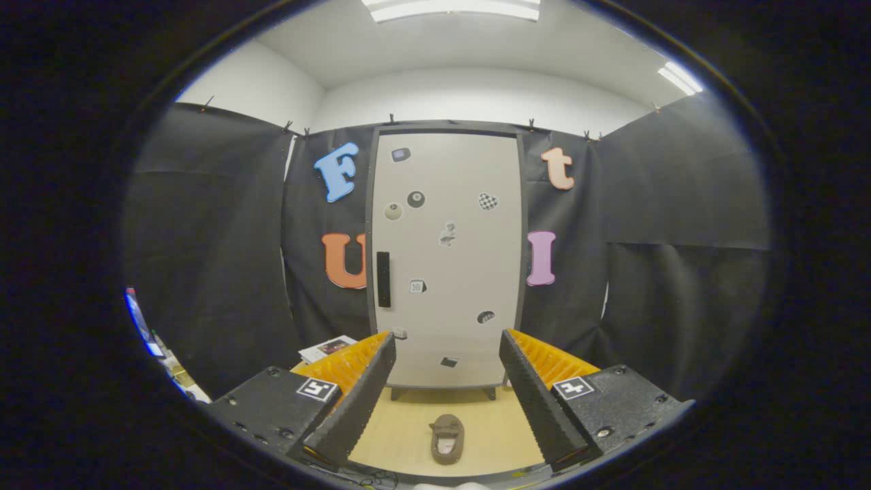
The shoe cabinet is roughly 14.1 in across.
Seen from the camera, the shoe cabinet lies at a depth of 20.5 in.
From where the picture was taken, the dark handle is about 20.4 in away.
